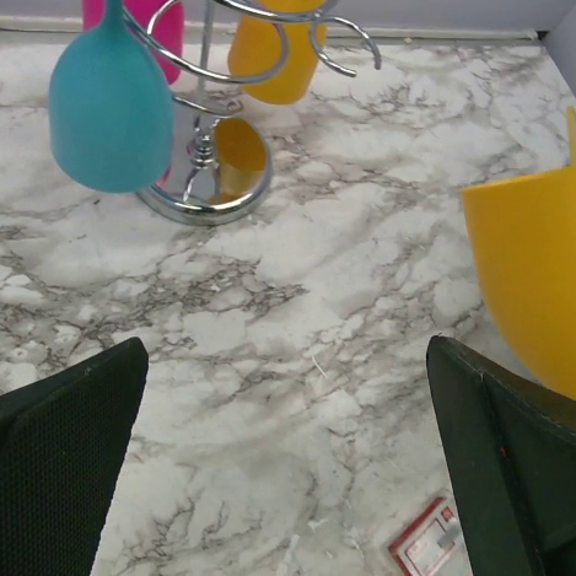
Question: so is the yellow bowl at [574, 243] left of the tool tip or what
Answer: No

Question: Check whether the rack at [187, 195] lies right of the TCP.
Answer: No

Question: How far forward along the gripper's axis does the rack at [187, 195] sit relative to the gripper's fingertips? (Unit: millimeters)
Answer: 280 mm

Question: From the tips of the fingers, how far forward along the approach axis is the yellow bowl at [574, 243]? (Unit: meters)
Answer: 0.047 m

